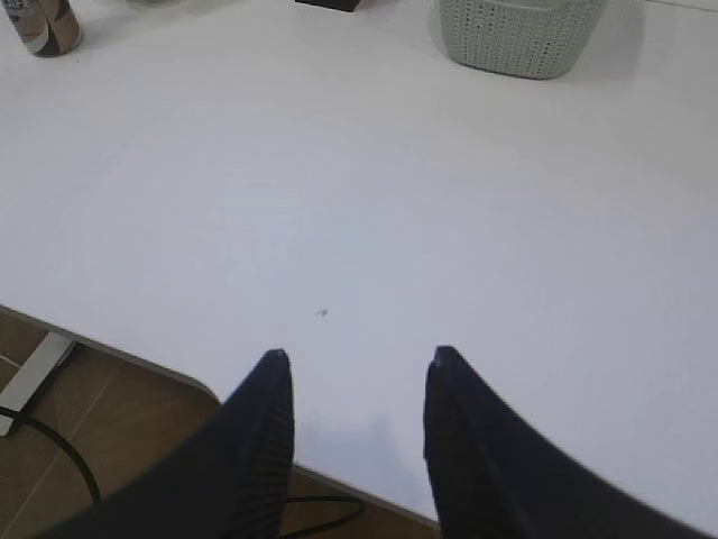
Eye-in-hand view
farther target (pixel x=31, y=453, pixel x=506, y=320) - pixel x=31, y=453
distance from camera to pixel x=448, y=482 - 3.9 in
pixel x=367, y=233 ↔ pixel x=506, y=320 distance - 4.8 in
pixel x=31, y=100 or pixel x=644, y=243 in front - pixel x=644, y=243
